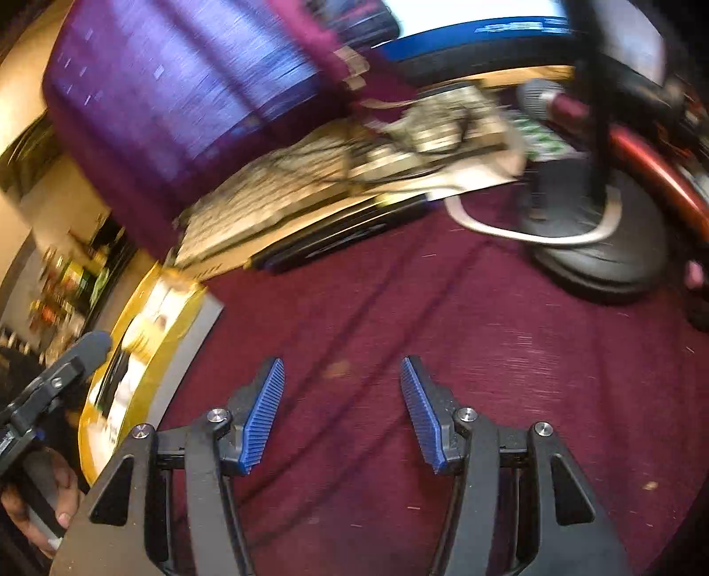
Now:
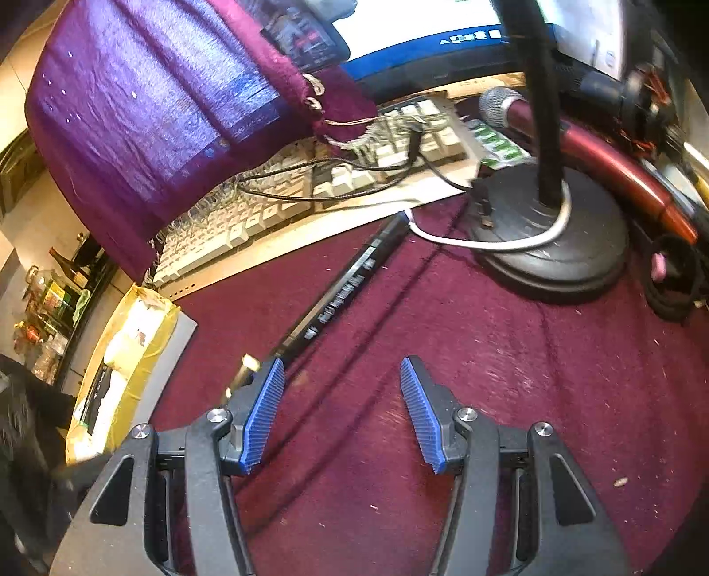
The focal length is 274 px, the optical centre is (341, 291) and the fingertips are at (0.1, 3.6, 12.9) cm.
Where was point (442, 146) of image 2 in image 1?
[486, 134]
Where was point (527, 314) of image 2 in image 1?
[575, 313]
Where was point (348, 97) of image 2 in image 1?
[388, 79]
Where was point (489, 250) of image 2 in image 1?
[539, 244]
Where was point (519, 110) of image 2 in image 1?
[563, 103]
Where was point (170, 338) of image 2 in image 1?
[193, 322]
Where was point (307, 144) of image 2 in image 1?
[344, 125]
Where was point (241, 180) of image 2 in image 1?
[273, 159]
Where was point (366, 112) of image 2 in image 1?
[405, 95]
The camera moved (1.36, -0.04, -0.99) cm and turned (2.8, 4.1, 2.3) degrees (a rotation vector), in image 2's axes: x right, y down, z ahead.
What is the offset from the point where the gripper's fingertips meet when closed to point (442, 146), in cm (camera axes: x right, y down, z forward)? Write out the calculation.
Match in image 1: (486, 134)
Lens distortion: too large to triangulate
Depth ≈ 18.4 cm
Right of the camera ≈ 7.9 cm
Down from the camera ≈ -11.4 cm
Offset = (right, down, depth) - fingertips = (7.9, -11.4, 18.4) - (0.1, 3.6, 12.9) = (7.8, -15.0, 5.5) cm
Between the fingers? no
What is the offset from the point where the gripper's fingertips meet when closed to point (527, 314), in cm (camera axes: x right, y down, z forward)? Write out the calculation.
Match in image 1: (575, 313)
Lens distortion: too large to triangulate
Depth ≈ 11.1 cm
Right of the camera ≈ 9.0 cm
Down from the camera ≈ 1.1 cm
Offset = (right, down, depth) - fingertips = (9.0, 1.1, 11.1) - (0.1, 3.6, 12.9) = (8.9, -2.5, -1.8) cm
Between the fingers? no
